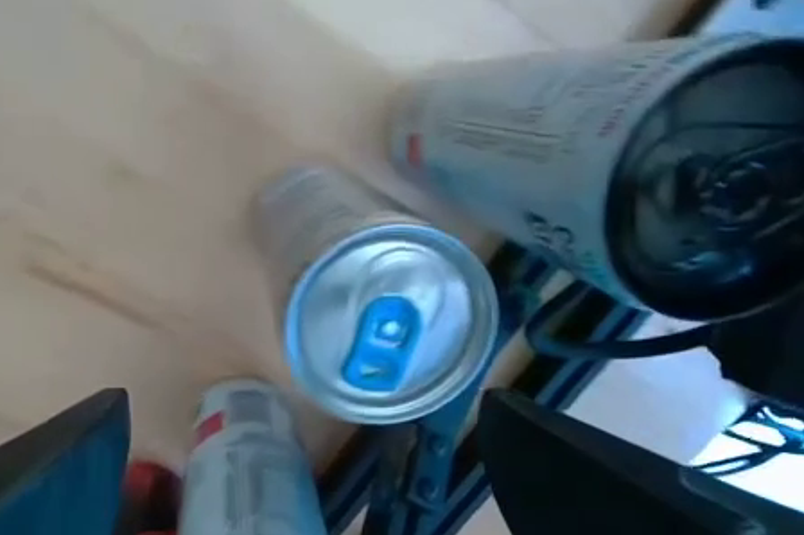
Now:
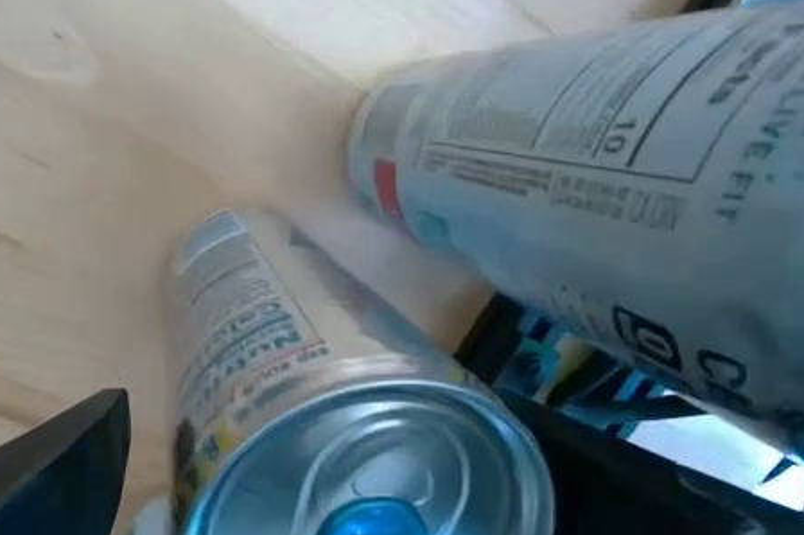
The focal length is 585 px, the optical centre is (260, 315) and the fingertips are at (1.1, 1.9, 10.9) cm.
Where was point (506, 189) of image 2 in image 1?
[480, 147]
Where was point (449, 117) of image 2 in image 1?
[452, 103]
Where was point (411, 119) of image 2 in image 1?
[430, 105]
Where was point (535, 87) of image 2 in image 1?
[501, 86]
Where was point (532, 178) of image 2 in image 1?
[499, 140]
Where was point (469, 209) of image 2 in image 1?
[459, 161]
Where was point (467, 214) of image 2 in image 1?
[458, 165]
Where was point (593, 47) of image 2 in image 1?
[537, 65]
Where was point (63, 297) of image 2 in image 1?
[175, 224]
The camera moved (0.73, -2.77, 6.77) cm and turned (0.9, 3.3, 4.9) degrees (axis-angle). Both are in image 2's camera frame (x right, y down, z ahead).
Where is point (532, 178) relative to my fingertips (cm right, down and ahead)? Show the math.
Match in image 1: (499, 140)
Lens distortion: small
Corrected for the turn = (499, 140) rotated by (-0.9, -3.3, -4.9) degrees = (445, 136)
Disparity in x = 445 − 532 = -87 px
Pixels from centre = 445 − 260 = 185 px
Depth = (focal length × move right − pixels from centre × move ahead) ÷ disparity = (585 × 0.73 − 185 × 6.77) ÷ (-87) = (427.05 − 1252.45) ÷ (-87) = -825.4 ÷ (-87) = 9.5 cm
Right of the camera = (x − centre x) × depth ÷ focal length = (532 − 260) × 9.5 ÷ 585 = 4.4 cm
Down from the camera = (y − centre y) × depth ÷ focal length = (178 − 315) × 9.5 ÷ 585 = -2.2 cm
Offset = (right, down, depth) − fingertips = (4.4, -2.2, 9.5) − (1.1, 1.9, 10.9) = (3.3, -4.1, -1.4) cm
Between the fingers? no
